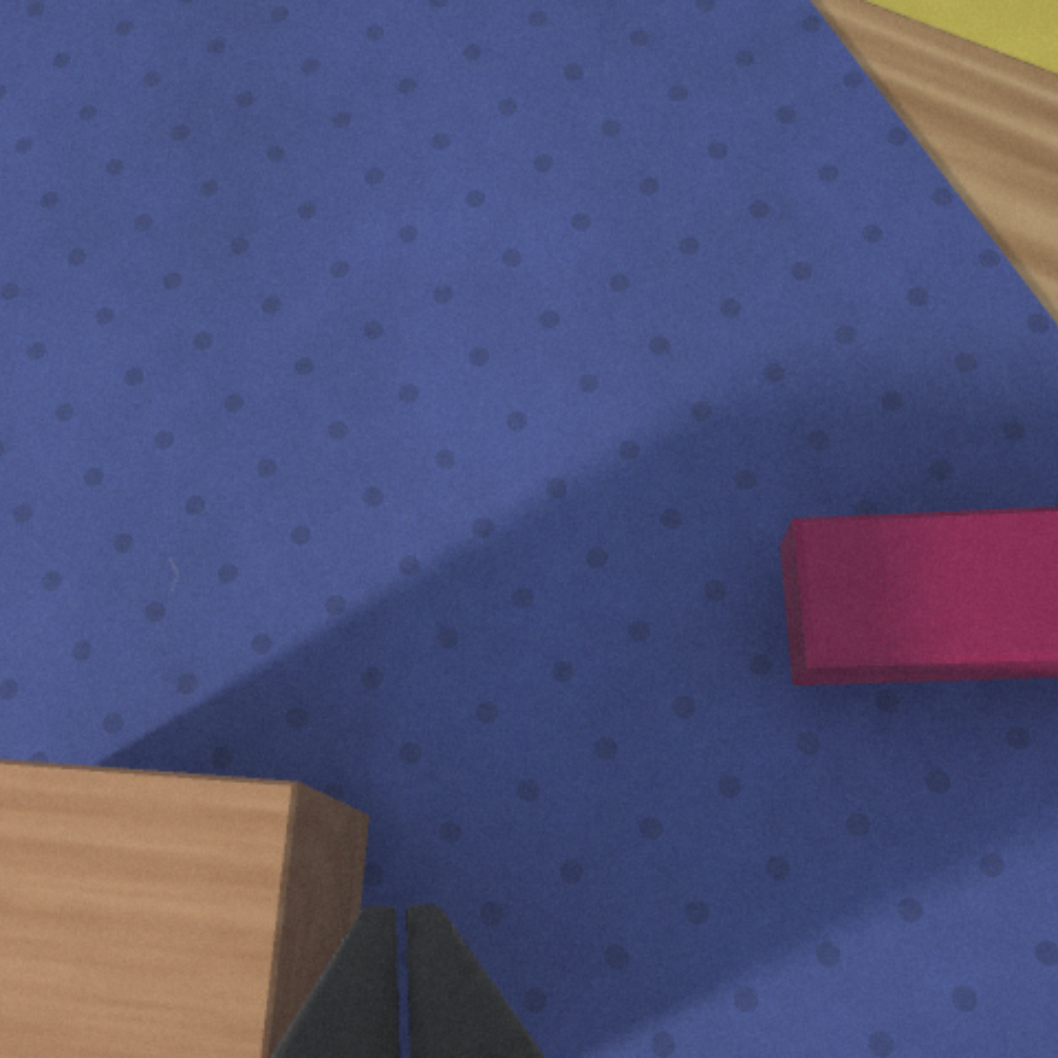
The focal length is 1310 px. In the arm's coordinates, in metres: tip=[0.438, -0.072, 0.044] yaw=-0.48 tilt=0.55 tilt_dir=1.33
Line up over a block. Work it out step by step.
Block: at (959, 596)
Going straight down, the gripper lands at: (456, 923)
Error right in the picture ≈ 0.073 m
Error up in the picture ≈ 0.041 m
Picture right, in the arm's axes = (cos(yaw), sin(yaw)) = (cos(-0.48), sin(-0.48)) = (0.887, -0.462)
Picture up, in the arm's axes = (-sin(yaw), cos(yaw)) = (0.462, 0.887)
Move = error right · picture right + error up · picture up = 0.073 · (0.887, -0.462) + 0.041 · (0.462, 0.887) = (0.084, 0.003) m
Target = tip + move = (0.438, -0.072) + (0.084, 0.003) = (0.522, -0.069) m
Length of the move = √(0.084² + 0.003²) = 0.084 m
Already lined up (within 0.02 m)? 0.084 ≥ 0.02, so no
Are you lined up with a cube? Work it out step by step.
Cube: at (91, 911)
Going straight down, the gripper lands at: (456, 923)
Error right in the picture ≈ -0.038 m
Error up in the picture ≈ 0.003 m
Picture right, in the arm's axes = (cos(yaw), sin(yaw)) = (cos(-0.48), sin(-0.48)) = (0.887, -0.462)
Picture up, in the arm's axes = (-sin(yaw), cos(yaw)) = (0.462, 0.887)
Move = error right · picture right + error up · picture up = -0.038 · (0.887, -0.462) + 0.003 · (0.462, 0.887) = (-0.032, 0.020) m
Target = tip + move = (0.438, -0.072) + (-0.032, 0.020) = (0.406, -0.052) m
Length of the move = √((-0.032)² + 0.020²) = 0.038 m
Lined up (within 0.02 m)? 0.038 ≥ 0.02, so no
